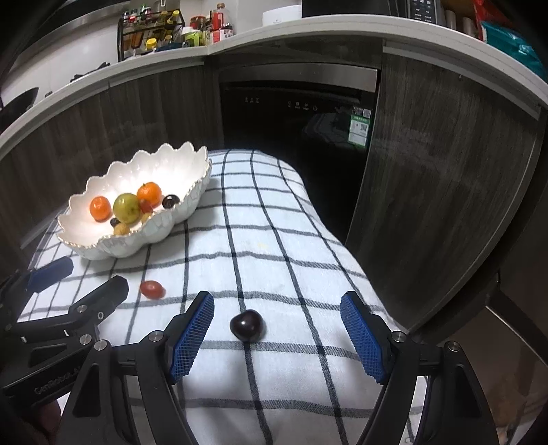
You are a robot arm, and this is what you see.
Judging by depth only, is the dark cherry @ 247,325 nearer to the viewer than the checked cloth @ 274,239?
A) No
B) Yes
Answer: B)
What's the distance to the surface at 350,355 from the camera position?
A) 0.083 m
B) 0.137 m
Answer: B)
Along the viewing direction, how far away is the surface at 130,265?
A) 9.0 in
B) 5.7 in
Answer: A)
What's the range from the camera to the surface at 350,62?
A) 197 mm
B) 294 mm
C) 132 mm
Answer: B)
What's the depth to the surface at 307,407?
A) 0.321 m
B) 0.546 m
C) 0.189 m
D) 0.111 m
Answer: D)
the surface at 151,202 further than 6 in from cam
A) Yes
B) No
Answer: A)
